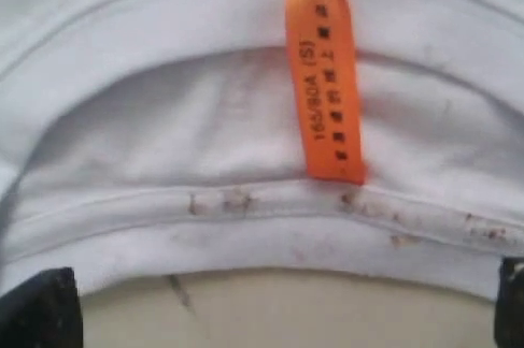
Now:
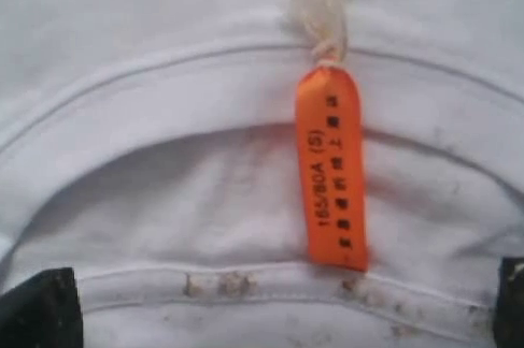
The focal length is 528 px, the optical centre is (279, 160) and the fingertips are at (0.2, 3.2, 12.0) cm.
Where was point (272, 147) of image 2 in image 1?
[266, 70]
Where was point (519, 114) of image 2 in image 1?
[509, 30]
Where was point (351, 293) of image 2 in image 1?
[350, 206]
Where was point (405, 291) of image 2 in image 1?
[401, 201]
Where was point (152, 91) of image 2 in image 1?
[143, 15]
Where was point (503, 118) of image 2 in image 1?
[492, 35]
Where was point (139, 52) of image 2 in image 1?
out of view
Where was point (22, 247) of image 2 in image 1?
[26, 176]
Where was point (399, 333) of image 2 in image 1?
[398, 242]
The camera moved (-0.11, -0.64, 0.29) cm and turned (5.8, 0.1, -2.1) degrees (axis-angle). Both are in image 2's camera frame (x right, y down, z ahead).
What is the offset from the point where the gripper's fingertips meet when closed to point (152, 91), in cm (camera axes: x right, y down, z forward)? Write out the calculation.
In image 1: (143, 15)
Lens distortion: small
With the camera's turn undone = (143, 15) rotated by (-5.8, -0.1, 2.1) degrees = (149, 66)
Disparity in y = 66 − 91 = -25 px
Pixels from centre = 66 − 160 = -94 px
Depth = (focal length × move down − pixels from centre × move ahead) / disparity = (528 × (-0.64) − (-94) × 0.29) / (-25) = (-337.92 − (-27.26)) / (-25) = -310.66 / (-25) = 12.4 cm
Right of the camera = (x − centre x) × depth / focal length = (152 − 279) × 12.4 / 528 = -3.0 cm
Down from the camera = (y − centre y) × depth / focal length = (91 − 160) × 12.4 / 528 = -1.6 cm
Offset = (right, down, depth) − fingertips = (-3.0, -1.6, 12.4) − (0.2, 3.2, 12.0) = (-3.2, -4.8, 0.4) cm
Between the fingers? no
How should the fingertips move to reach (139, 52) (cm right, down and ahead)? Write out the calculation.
In image 1: out of view, so can't triangulate
Depth by eye ≈ 12.5 cm
Right of the camera = (x − centre x) × depth / focal length = (139 − 279) × 12.5 / 528 = -3.3 cm
Down from the camera = (y − centre y) × depth / focal length = (52 − 160) × 12.5 / 528 = -2.6 cm
Offset = (right, down, depth) − fingertips = (-3.3, -2.6, 12.5) − (0.2, 3.2, 12.0) = (-3.5, -5.8, 0.5) cm
Between the fingers? no
